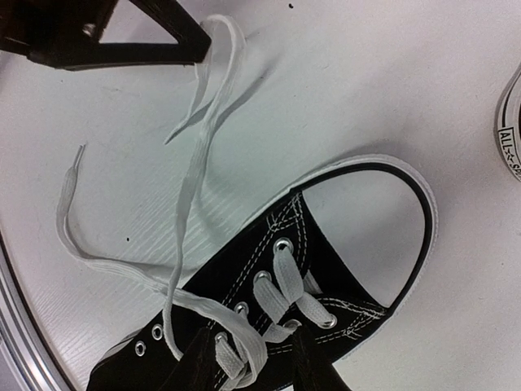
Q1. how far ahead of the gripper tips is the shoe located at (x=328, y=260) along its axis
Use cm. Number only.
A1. 2.8

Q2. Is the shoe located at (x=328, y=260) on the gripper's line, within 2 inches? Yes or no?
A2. Yes

